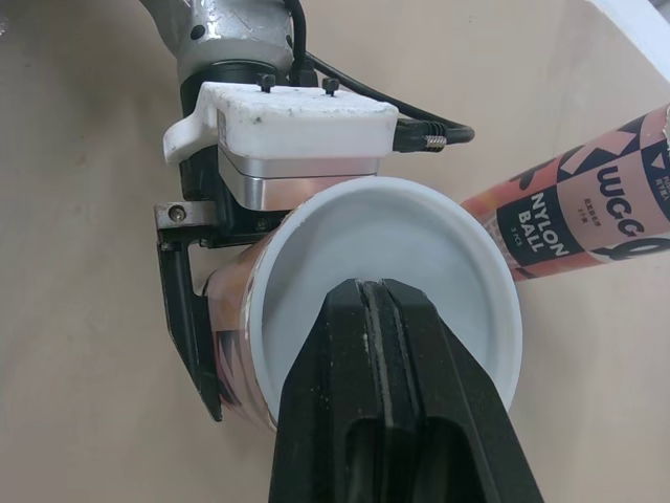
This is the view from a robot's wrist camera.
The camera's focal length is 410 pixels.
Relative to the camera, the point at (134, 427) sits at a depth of 18 cm.
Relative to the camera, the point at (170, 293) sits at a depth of 16 cm.
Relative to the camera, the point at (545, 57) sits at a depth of 38 cm.
